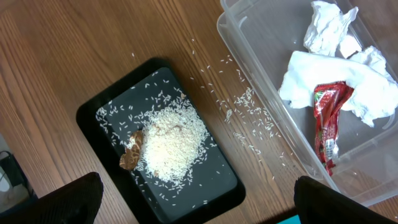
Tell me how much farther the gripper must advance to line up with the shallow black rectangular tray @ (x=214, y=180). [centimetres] 19.9 centimetres from the fingertips.
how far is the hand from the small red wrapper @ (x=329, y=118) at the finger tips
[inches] The small red wrapper @ (x=329, y=118) is 10.9 inches away.
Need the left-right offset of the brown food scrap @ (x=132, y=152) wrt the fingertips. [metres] 0.116 metres left, roughly.
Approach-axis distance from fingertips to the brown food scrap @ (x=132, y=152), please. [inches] About 8.4 inches along the axis.
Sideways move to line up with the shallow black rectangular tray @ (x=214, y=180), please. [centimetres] 2.6 centimetres right, more or less.
